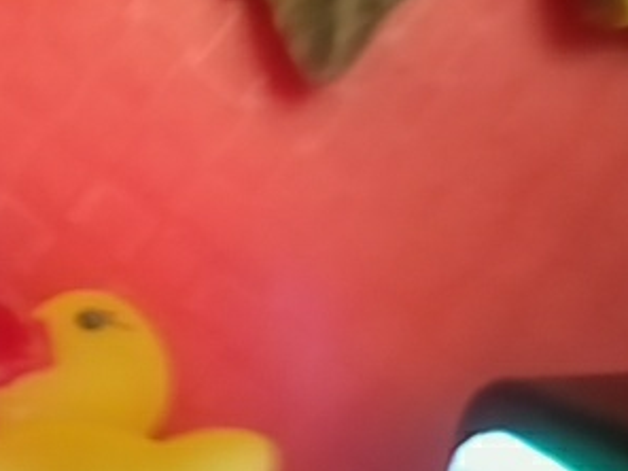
what depth is the spot at pixel column 539, row 234 at
Use inches. Leave out the unit.
Answer:
3.7
What's the camera's distance to the spot at pixel column 130, row 47, in inches? Leave out the unit.
Answer:
3.3
Between the spot at pixel column 489, row 11 and the spot at pixel column 539, row 234, what's the distance, in inches? Leave out the unit.
Answer:
1.1
please estimate depth for the spot at pixel column 181, row 117
Use inches. Leave out the unit.
Answer:
3.3
Say whether the spot at pixel column 527, row 274 is located less than 1.8 inches from the camera that shot this. (yes/no)
Answer:
No.
What is the depth value of the spot at pixel column 624, row 49, in inches? Leave out the unit.
Answer:
3.7
So how far away from us is the spot at pixel column 446, row 365 in this picture, in inches? Leave out the unit.
Answer:
3.7
